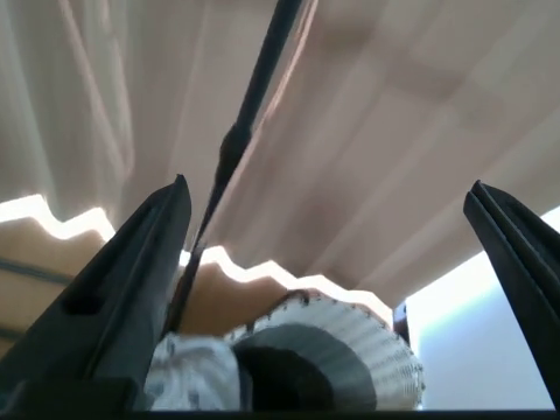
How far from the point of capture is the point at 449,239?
3.227 ft

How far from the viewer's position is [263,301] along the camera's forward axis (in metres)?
1.175

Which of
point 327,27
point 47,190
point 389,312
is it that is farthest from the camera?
point 389,312

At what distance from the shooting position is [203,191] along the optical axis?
3.301ft

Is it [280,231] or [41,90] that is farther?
[280,231]

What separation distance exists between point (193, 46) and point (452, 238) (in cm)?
77.3

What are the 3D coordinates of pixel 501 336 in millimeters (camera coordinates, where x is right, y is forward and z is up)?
(515, 844, -294)

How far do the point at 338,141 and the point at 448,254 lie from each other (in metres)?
0.462

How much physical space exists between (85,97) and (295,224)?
1.988 ft

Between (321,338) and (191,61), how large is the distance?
0.665 m

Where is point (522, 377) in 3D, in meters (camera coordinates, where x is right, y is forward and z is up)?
(0.518, 0.772, -0.358)

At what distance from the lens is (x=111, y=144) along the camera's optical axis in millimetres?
894

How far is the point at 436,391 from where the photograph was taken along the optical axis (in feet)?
3.207

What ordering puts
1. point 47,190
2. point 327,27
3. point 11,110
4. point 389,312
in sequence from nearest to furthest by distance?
point 327,27, point 11,110, point 47,190, point 389,312

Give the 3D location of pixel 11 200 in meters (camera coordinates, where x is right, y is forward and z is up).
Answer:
(-0.715, 1.059, 0.026)

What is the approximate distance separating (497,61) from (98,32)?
0.698m

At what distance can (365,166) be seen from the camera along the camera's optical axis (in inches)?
36.10

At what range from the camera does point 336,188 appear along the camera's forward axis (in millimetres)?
993

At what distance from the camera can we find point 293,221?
110.0cm

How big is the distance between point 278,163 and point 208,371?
50.9cm

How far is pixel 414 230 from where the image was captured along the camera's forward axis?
3.523ft

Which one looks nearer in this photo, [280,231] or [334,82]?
[334,82]
